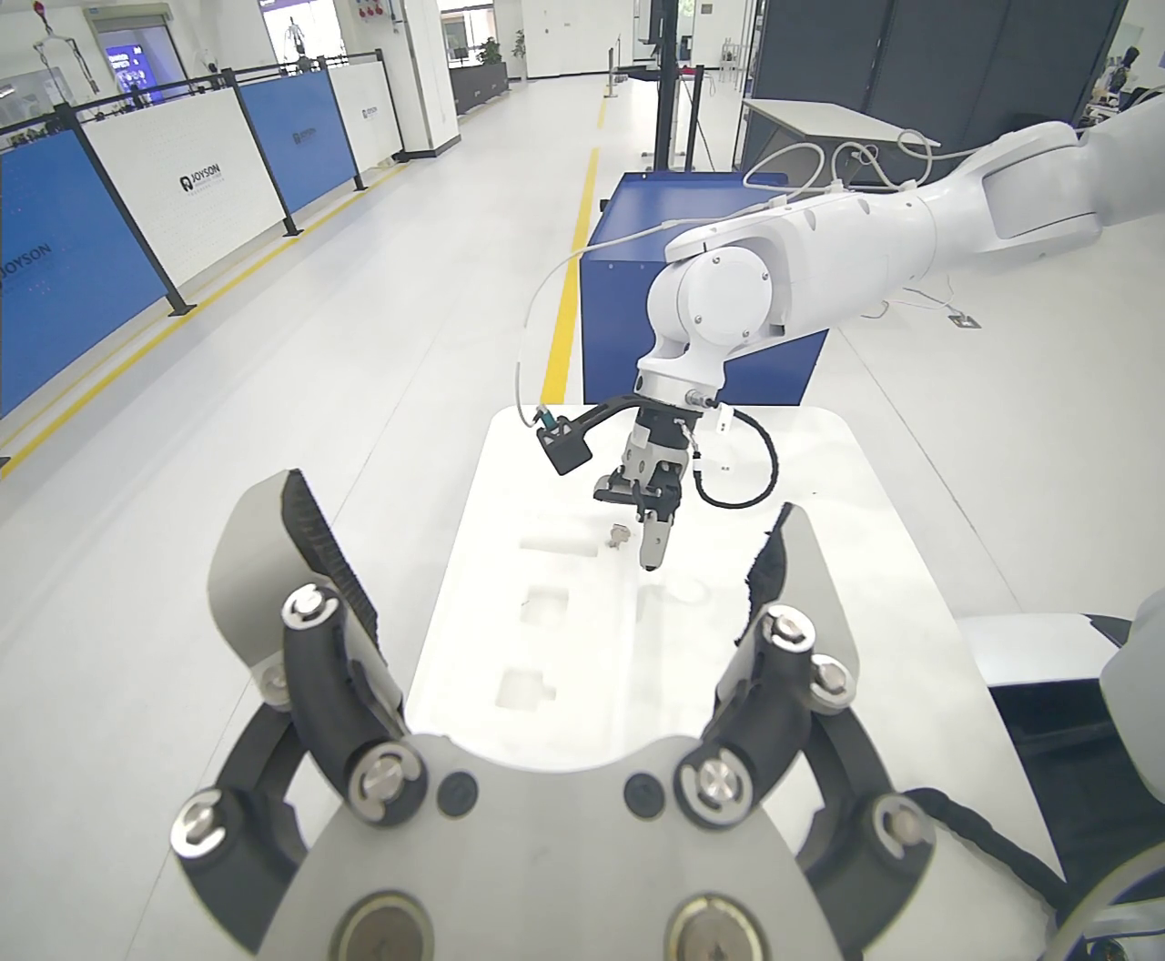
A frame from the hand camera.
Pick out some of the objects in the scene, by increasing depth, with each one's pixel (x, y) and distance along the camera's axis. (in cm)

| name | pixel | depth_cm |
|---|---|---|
| small metal part | [705, 927] | 4.7 |
| small metal part | [383, 925] | 4.7 |
| small metal part | [197, 830] | 5.9 |
| small metal part | [458, 793] | 5.9 |
| small metal part | [899, 824] | 6.0 |
| small metal part | [833, 687] | 7.7 |
| small metal part | [306, 607] | 8.0 |
| small metal part | [786, 627] | 8.1 |
| white table | [548, 644] | 45.1 |
| blue partition panel | [615, 281] | 70.8 |
| white table | [826, 125] | 198.4 |
| white partition panel | [190, 171] | 273.3 |
| blue partition panel | [297, 121] | 361.0 |
| white partition panel | [368, 116] | 455.5 |

